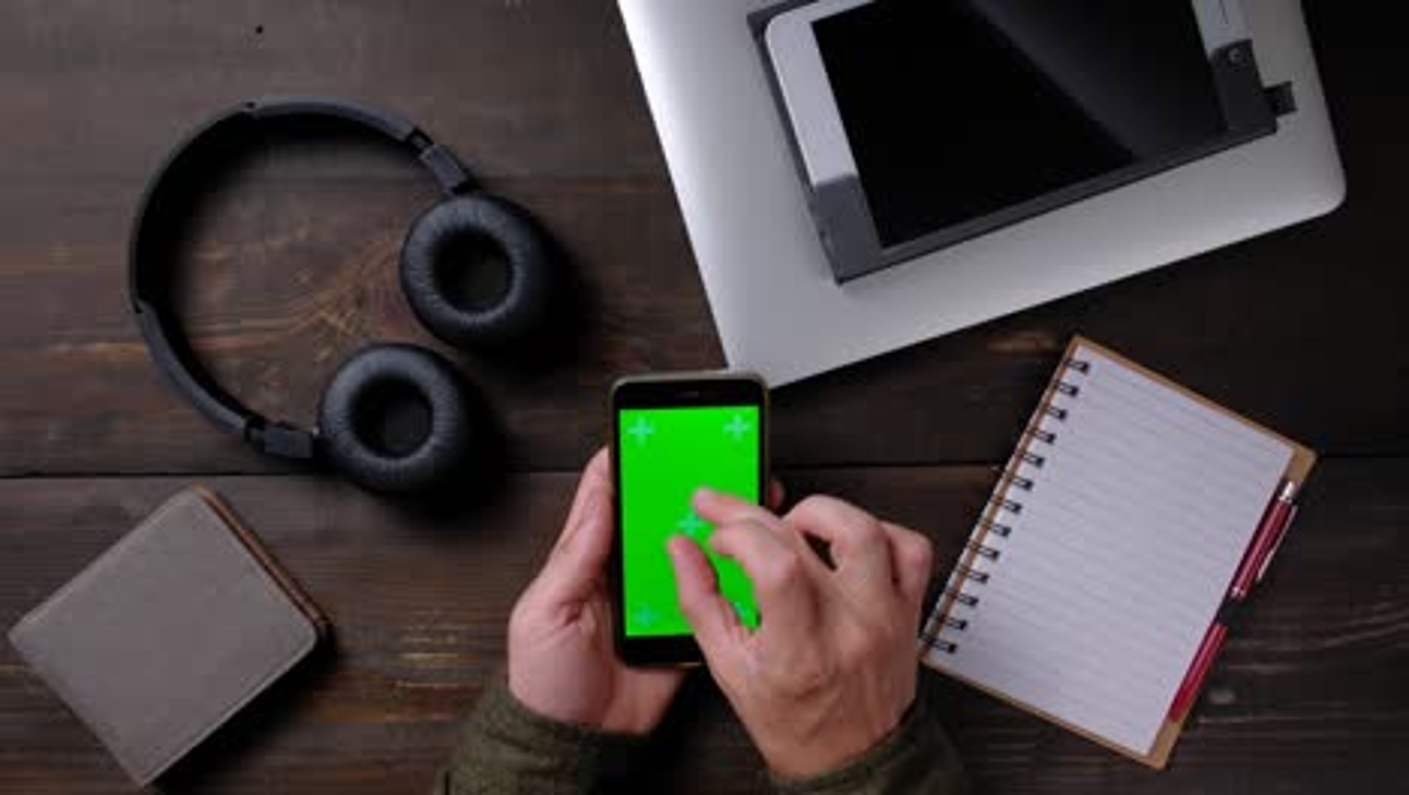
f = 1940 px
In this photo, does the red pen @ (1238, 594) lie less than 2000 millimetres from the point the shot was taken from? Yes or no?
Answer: yes
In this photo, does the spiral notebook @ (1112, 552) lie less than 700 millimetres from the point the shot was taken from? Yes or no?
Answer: no
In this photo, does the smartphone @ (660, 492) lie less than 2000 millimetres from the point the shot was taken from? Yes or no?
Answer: yes
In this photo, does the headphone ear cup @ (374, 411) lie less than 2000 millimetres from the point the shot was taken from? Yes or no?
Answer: yes
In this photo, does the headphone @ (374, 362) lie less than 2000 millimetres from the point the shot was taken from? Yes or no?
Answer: yes
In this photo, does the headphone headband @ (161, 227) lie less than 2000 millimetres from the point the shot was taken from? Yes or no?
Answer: yes
